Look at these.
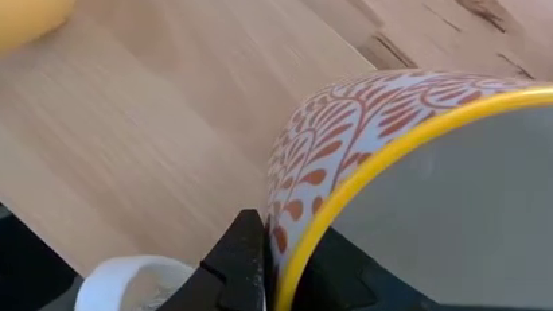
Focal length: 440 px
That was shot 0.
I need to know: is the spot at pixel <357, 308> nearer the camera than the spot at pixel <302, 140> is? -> Yep.
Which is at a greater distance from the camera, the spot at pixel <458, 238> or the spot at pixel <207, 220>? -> spot at pixel <207, 220>
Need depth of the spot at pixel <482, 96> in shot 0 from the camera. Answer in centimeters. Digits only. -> 7.5
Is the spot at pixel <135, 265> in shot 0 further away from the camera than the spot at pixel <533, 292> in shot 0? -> Yep.
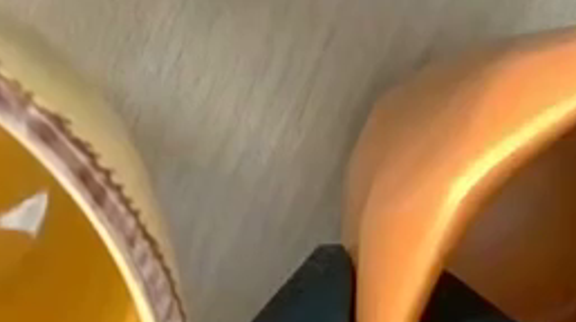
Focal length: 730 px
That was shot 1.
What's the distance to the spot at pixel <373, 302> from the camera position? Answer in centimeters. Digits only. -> 8.2
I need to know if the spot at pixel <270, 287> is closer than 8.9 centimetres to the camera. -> Nope.
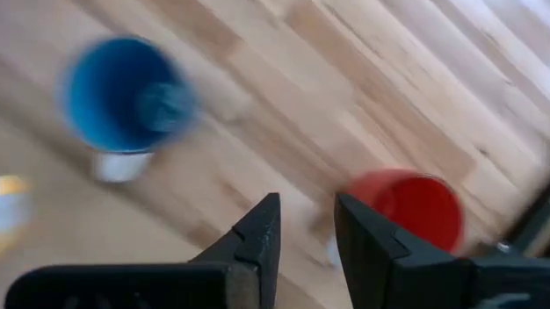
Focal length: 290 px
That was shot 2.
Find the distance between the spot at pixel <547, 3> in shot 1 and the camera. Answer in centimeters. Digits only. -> 18.1
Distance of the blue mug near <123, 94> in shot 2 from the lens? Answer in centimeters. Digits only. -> 26.7
